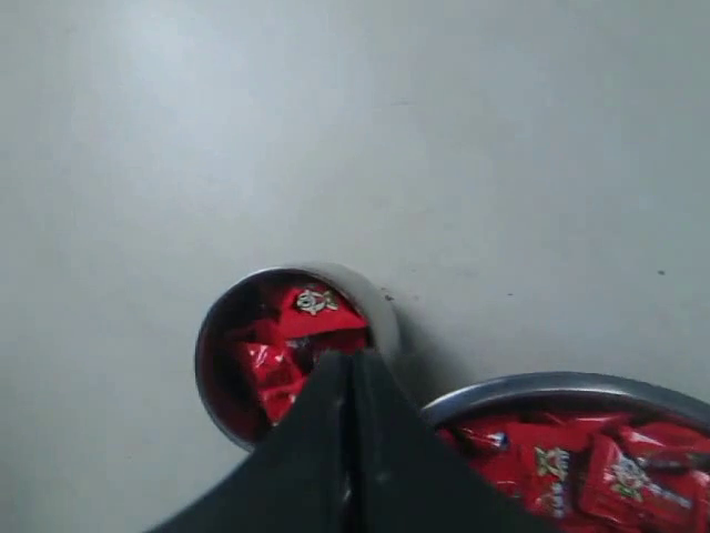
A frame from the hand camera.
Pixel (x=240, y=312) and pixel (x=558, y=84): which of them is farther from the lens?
Pixel (x=558, y=84)
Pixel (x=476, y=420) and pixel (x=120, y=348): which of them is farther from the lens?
Pixel (x=120, y=348)
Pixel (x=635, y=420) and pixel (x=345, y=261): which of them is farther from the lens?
Pixel (x=345, y=261)
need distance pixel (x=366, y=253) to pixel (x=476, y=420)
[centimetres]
Around 9.2 centimeters
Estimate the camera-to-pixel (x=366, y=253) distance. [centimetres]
Around 27.3 centimeters
